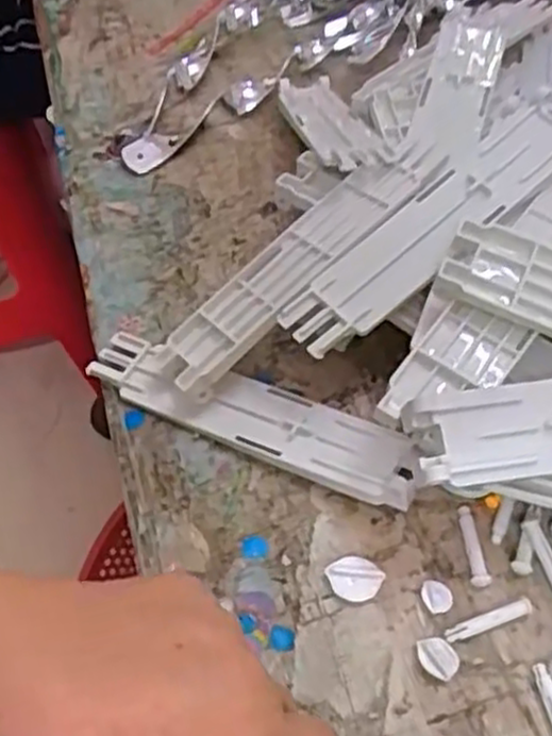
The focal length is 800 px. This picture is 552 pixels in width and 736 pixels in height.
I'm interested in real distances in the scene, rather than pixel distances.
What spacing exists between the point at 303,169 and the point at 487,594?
25.7cm

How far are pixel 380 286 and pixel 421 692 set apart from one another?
18.8 cm

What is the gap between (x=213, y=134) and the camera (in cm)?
58.7

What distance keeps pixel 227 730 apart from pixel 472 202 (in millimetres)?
284

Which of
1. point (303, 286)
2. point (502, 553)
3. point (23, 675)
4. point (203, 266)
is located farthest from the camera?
point (203, 266)

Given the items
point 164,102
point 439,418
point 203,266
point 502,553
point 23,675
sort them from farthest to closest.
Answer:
point 164,102 → point 203,266 → point 502,553 → point 439,418 → point 23,675

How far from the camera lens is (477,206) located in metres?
0.406

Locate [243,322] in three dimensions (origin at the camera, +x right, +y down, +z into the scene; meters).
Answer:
(-0.017, -0.023, 0.411)

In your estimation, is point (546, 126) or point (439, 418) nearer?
point (439, 418)

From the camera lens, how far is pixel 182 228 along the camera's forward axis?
0.516m

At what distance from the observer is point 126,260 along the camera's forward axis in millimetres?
495

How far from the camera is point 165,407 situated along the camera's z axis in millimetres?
412

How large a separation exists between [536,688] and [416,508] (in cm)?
9.3

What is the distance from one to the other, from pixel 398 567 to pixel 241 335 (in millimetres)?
135

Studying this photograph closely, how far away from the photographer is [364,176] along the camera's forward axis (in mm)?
436

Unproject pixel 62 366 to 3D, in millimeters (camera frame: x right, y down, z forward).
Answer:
(-369, -2, 1366)

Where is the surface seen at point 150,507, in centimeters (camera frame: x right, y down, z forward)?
(-6.1, 6.8, 38.0)

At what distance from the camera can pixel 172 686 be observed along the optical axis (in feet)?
0.750

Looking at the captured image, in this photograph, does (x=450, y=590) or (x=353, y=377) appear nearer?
(x=450, y=590)

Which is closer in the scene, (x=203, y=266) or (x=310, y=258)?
(x=310, y=258)

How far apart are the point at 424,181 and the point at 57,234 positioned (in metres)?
0.835

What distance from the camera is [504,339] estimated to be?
366 mm

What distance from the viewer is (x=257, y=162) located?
21.83 inches
